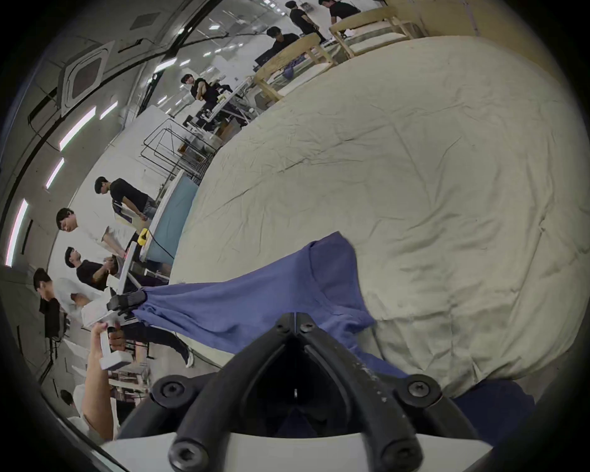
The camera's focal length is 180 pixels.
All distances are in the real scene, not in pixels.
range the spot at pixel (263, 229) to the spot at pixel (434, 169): 13 in
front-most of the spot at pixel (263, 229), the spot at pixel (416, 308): the spot at pixel (416, 308)
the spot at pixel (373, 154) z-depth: 11 in
